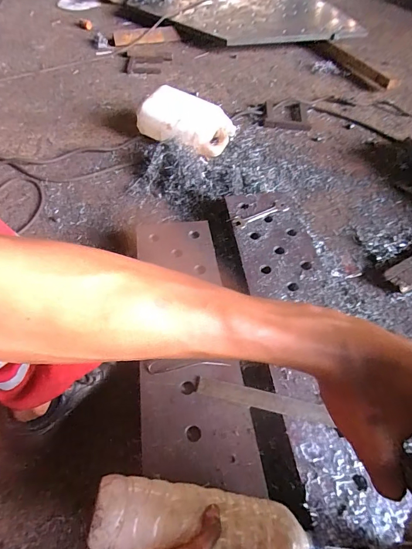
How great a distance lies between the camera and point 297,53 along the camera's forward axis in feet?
5.454

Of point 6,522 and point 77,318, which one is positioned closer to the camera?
point 77,318

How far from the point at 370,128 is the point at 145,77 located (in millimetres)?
954

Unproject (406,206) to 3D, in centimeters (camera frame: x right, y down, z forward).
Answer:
(60.2, -20.8, 111.5)

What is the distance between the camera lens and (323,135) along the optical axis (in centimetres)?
130.4

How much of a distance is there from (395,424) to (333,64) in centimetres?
177.7

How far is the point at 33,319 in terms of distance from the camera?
0.596 feet

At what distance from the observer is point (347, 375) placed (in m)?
0.245

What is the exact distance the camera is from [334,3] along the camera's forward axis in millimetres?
2264

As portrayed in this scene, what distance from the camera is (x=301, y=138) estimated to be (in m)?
1.289

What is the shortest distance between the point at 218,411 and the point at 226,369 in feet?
0.256

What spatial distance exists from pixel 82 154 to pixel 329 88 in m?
1.046

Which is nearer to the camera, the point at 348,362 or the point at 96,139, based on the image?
the point at 348,362

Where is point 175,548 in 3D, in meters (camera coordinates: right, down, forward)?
(-0.038, 0.330, 0.431)

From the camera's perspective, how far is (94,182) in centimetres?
110.5

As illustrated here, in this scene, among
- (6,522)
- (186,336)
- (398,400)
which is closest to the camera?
(186,336)

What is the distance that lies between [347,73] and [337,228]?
941 mm

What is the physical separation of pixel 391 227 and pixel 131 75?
4.019 feet

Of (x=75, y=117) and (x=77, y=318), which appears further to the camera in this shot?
(x=75, y=117)

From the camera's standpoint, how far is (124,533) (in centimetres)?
42.5

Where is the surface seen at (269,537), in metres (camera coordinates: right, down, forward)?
(0.079, 0.334, 0.464)

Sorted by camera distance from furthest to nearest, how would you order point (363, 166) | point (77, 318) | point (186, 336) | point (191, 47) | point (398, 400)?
point (191, 47)
point (363, 166)
point (398, 400)
point (186, 336)
point (77, 318)

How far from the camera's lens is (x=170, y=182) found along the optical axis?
1071 mm
